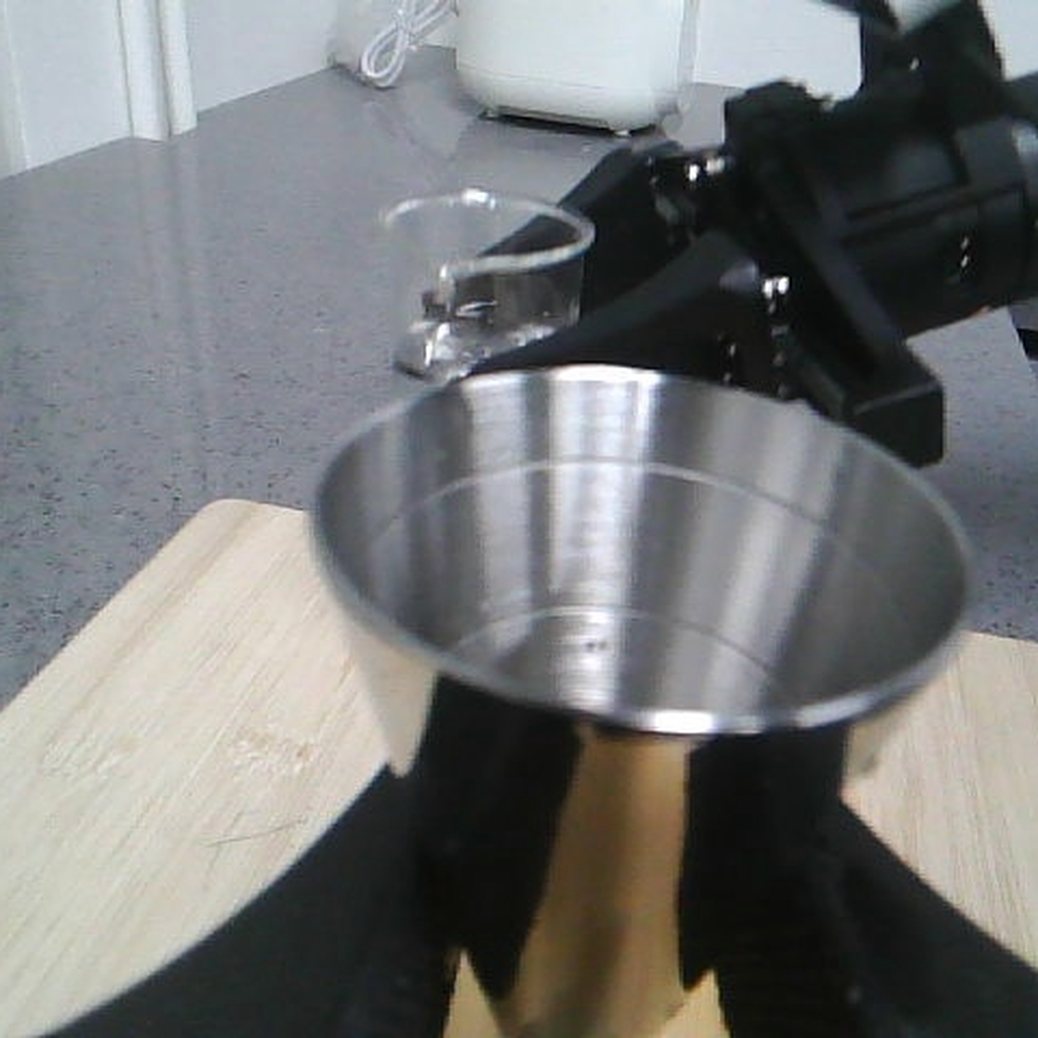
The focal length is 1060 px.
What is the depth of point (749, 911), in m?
0.080
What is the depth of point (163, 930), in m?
0.212
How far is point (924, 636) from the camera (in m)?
0.075
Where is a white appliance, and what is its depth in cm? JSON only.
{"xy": [593, 63], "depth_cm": 91.6}
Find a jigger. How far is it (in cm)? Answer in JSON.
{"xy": [632, 593], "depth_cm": 10.1}
